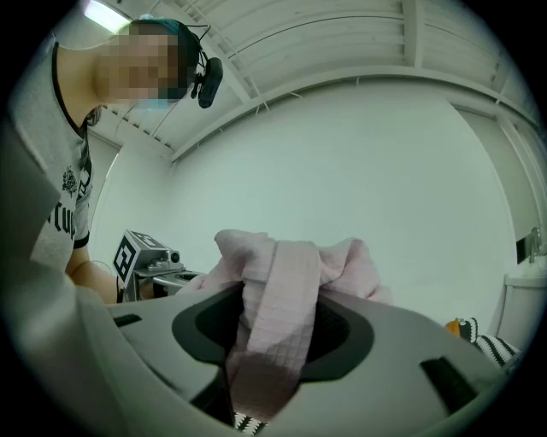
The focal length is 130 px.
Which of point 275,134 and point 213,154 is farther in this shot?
point 213,154

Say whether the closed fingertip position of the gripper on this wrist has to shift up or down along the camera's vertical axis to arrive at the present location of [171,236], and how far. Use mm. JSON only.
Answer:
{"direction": "down", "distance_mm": 175}

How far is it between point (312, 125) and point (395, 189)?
2.545ft

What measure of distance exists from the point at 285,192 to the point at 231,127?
1312mm

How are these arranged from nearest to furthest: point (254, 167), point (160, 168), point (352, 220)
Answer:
point (352, 220) < point (254, 167) < point (160, 168)

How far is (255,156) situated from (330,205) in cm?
77.1

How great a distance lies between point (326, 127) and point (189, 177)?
1.727 meters

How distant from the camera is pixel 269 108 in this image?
3.933 ft

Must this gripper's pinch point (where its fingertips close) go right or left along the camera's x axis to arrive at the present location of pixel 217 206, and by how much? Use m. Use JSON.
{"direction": "left", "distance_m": 0.526}

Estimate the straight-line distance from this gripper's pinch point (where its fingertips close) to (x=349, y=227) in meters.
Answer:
0.660

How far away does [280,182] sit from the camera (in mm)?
897

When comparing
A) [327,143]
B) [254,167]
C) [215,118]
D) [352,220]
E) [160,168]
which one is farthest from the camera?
[160,168]

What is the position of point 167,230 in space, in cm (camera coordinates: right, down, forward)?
(-145.4, 15.3, 144.5)

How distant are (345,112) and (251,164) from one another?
915 millimetres

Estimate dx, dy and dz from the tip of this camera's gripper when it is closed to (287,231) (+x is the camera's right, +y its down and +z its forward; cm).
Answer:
(7.9, 2.8, 68.5)

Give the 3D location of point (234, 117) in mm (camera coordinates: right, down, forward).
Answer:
(-498, -1225, 1287)

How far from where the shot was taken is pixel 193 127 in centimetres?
150.2

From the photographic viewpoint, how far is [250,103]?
113.1 centimetres

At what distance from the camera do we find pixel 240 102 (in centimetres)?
122.6

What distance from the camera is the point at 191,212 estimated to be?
1.291 meters

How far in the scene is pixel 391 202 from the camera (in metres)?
0.550

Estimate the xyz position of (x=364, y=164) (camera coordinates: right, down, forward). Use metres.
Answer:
(0.540, -0.333, 0.665)

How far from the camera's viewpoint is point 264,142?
107.5 cm

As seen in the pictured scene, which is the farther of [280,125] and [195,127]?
[195,127]

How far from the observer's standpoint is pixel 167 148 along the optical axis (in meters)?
1.760

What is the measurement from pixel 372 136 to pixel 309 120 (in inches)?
20.65

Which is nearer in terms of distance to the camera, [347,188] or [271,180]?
[347,188]
